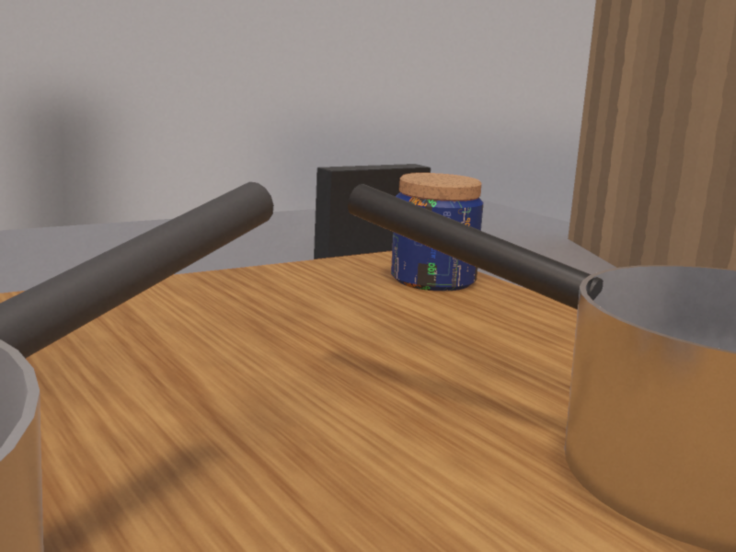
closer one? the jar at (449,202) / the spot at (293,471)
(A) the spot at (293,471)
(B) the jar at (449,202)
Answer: A
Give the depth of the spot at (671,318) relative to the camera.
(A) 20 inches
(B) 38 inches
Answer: A
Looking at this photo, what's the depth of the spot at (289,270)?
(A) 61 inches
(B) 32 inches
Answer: B
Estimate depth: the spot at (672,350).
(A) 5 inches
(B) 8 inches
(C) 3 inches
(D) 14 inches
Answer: D
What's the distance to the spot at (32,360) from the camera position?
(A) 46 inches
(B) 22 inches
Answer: B
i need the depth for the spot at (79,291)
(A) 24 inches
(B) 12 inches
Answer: B
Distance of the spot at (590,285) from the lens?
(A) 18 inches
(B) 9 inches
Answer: A
